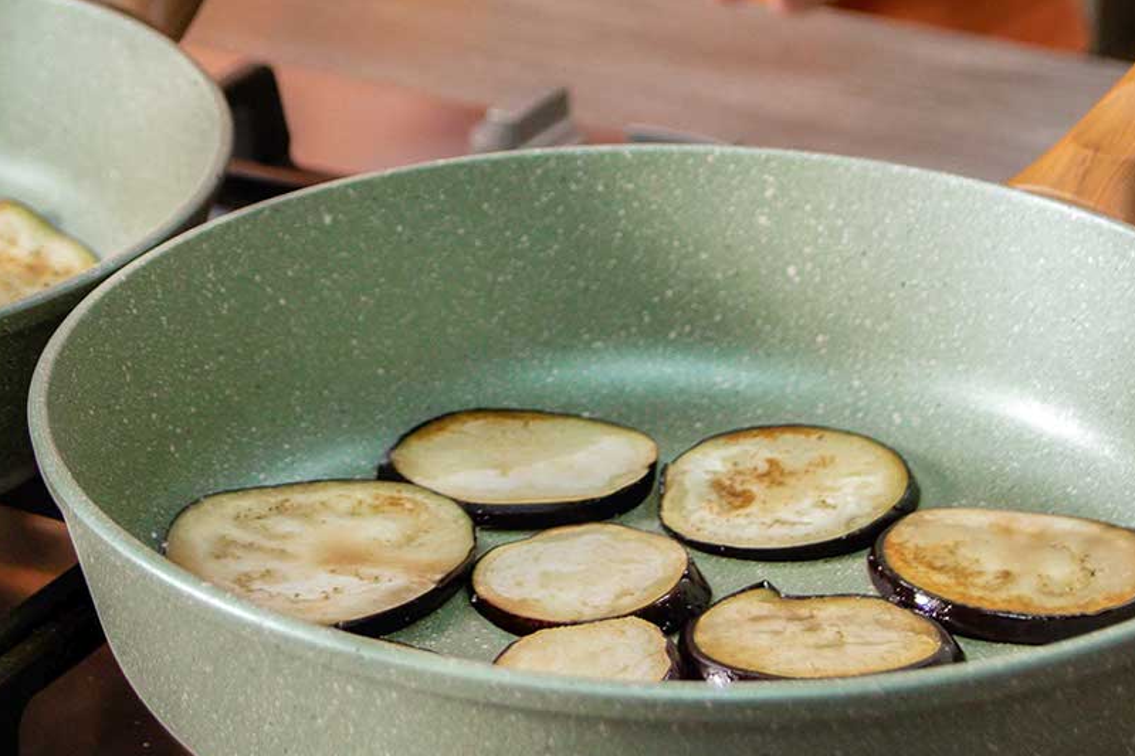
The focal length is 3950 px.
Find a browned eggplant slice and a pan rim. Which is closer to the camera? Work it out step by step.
Browned eggplant slice: pixel (329, 551), depth: about 94.5 cm
Pan rim: pixel (670, 695), depth: about 79.7 cm
Comparison: 79.7 < 94.5
Closer to the camera: pan rim
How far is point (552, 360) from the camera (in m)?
1.056
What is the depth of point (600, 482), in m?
0.985
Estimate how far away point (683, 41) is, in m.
1.381
